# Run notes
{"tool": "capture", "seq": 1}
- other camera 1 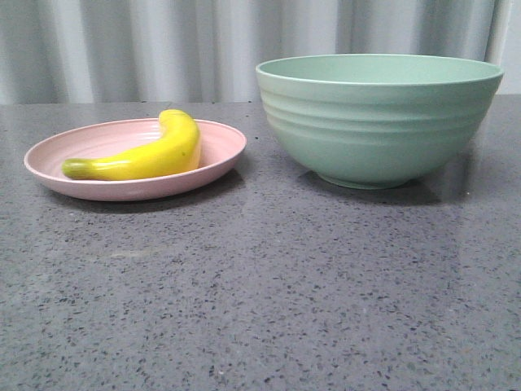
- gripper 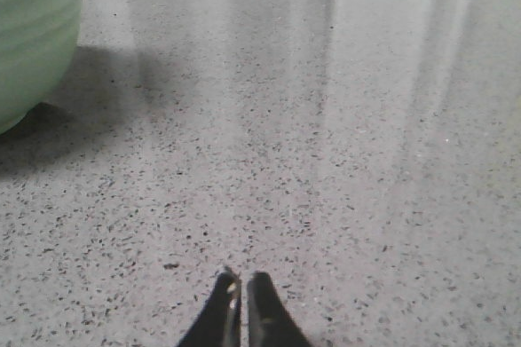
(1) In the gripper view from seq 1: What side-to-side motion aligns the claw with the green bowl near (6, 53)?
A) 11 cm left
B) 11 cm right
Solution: A)
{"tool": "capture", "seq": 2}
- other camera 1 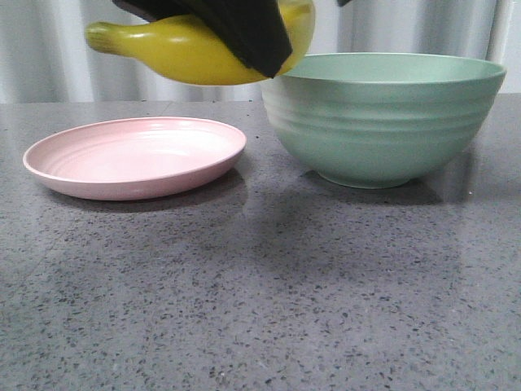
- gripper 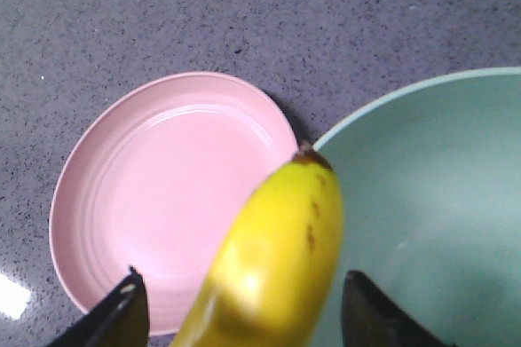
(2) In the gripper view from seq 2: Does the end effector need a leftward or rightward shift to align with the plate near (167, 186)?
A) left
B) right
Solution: A)
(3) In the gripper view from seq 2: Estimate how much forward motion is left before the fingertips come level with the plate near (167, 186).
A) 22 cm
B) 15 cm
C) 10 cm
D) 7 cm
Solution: A)
